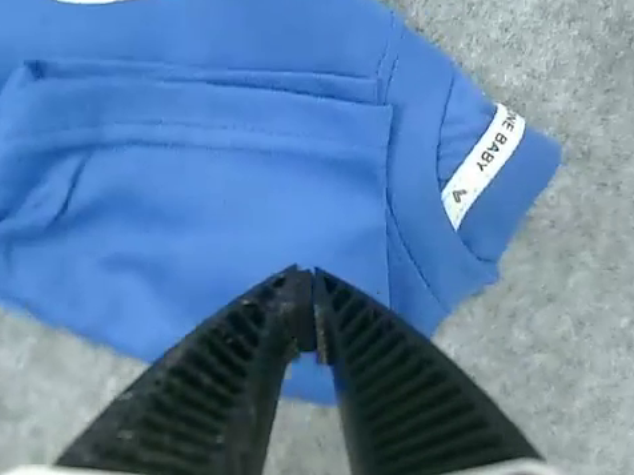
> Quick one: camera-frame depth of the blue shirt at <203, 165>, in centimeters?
~17.8 cm.
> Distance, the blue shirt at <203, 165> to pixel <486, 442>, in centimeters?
~11.9 cm.
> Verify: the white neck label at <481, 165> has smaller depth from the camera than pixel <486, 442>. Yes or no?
No.
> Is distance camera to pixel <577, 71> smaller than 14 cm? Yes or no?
No.
